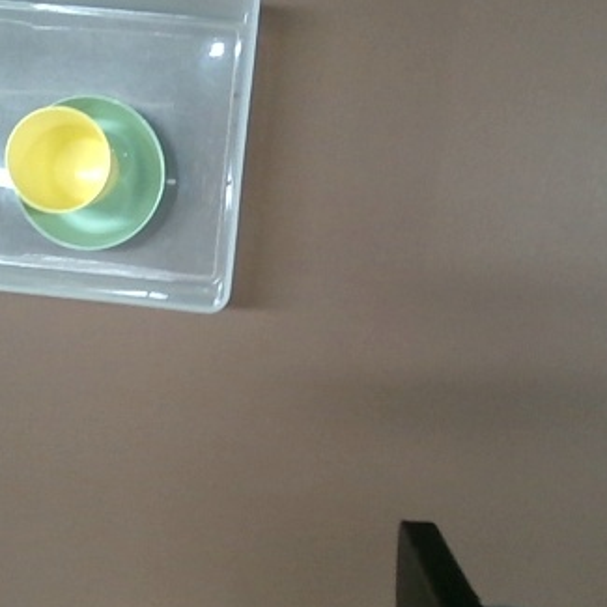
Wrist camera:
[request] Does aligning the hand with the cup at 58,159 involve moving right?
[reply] No
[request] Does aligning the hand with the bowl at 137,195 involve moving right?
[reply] No
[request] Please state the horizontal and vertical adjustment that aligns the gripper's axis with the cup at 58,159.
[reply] Left by 0.120 m / up by 0.128 m
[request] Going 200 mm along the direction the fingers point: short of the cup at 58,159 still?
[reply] Yes
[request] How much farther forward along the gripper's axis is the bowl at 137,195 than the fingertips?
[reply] 0.424 m
